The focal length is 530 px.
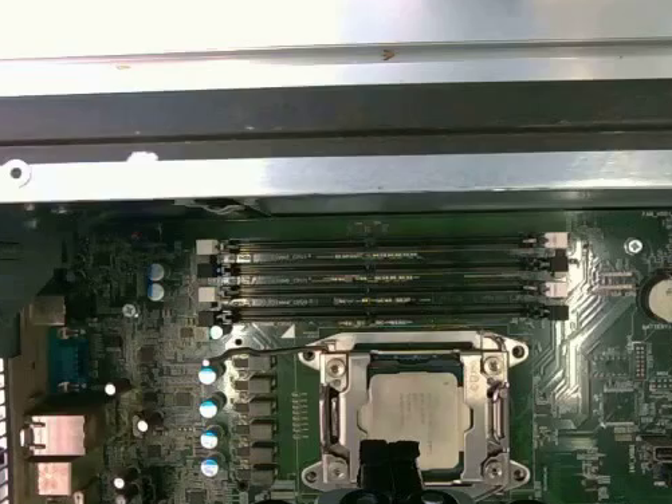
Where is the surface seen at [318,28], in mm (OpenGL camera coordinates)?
(-9, 112, -269)

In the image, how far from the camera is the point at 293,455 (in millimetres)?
242

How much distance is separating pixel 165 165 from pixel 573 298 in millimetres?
199

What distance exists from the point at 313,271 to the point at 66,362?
0.386 feet

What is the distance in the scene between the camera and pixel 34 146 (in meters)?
0.10

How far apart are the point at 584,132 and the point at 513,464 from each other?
0.622ft

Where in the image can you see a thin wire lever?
(294, 350)

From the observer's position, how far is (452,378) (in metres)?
0.23

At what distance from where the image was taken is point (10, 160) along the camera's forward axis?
0.313ft

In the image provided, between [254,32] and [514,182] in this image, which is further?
[254,32]

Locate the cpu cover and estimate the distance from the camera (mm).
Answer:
(334, 405), 236 mm

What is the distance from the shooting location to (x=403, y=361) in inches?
9.22

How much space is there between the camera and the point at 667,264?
23.2 cm

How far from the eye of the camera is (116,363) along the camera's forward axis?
0.25 metres

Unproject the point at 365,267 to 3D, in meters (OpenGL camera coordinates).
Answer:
(0.013, -0.007, -0.239)

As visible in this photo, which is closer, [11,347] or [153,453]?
[11,347]

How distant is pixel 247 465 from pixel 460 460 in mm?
96

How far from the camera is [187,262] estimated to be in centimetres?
24.5

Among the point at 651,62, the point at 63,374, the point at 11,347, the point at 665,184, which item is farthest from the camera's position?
the point at 651,62
